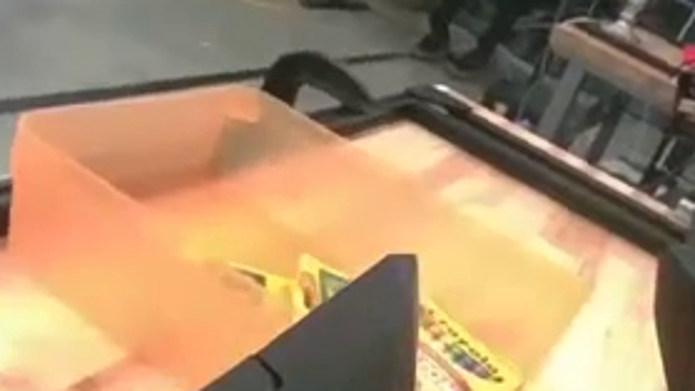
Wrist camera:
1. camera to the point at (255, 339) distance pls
33.1 centimetres
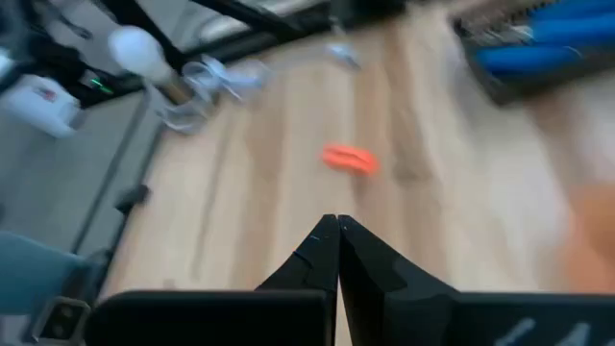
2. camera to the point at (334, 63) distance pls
45.0 centimetres
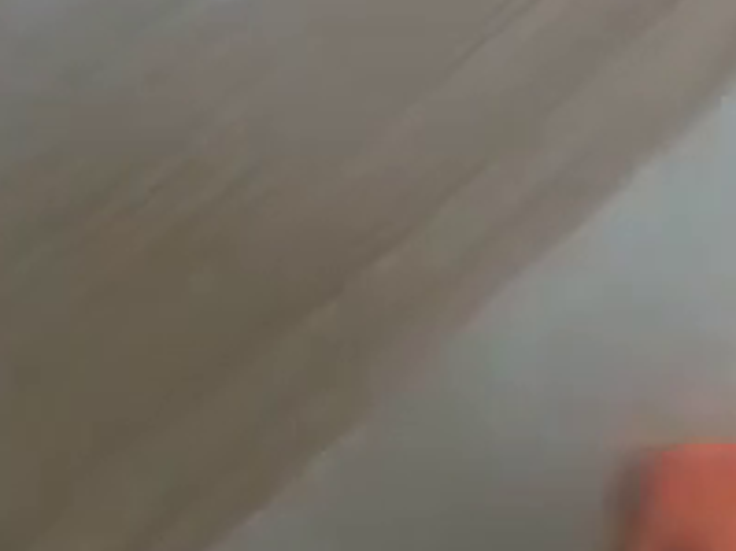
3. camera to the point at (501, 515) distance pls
8.7 centimetres
